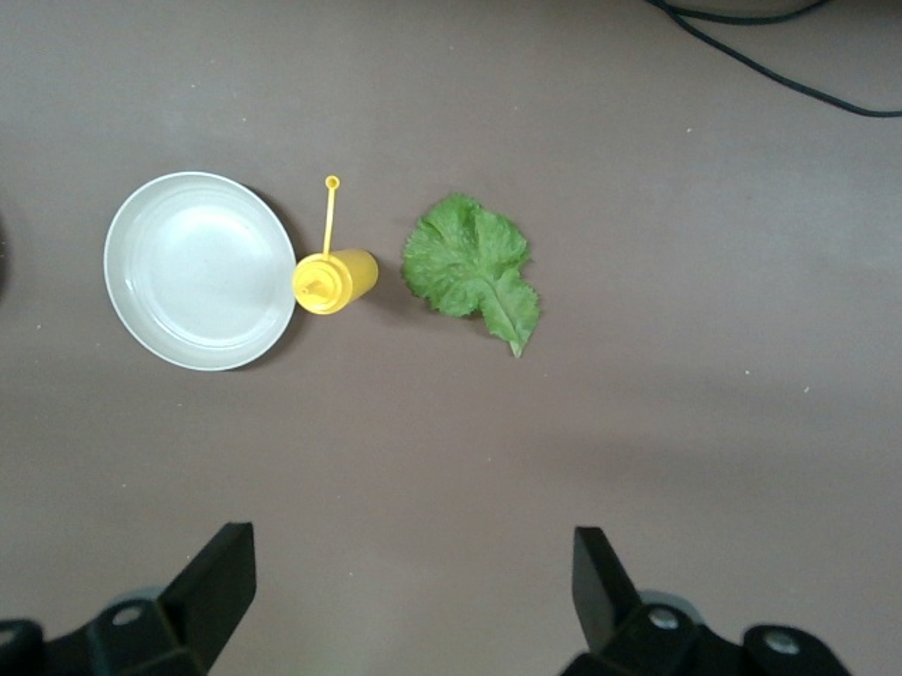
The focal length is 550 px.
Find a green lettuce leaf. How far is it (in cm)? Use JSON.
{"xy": [465, 252], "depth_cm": 53.9}
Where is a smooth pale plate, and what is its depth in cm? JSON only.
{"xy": [199, 254], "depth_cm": 55.7}
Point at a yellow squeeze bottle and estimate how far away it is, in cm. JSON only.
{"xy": [330, 280], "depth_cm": 40.9}
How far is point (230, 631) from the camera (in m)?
0.135
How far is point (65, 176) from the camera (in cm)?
55.5
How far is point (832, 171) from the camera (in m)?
0.518
